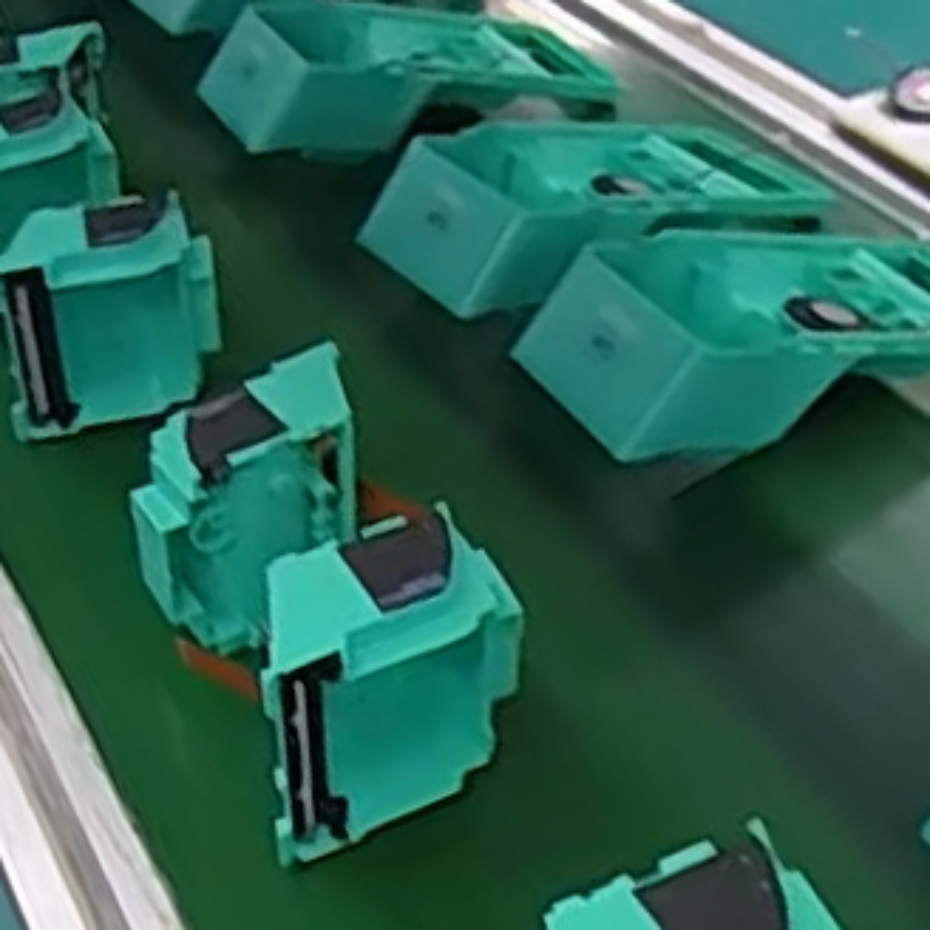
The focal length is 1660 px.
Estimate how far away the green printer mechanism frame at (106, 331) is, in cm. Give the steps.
Edges: (93, 204), (127, 422)
Actual size ≈ 8.1 cm
Size in pixels = √((127 − 93)² + (422 − 204)²) = 221 px
Distance from the camera = focal length × actual size ÷ size in pixels = 1660 × 8.1 ÷ 221 = 60.8 cm
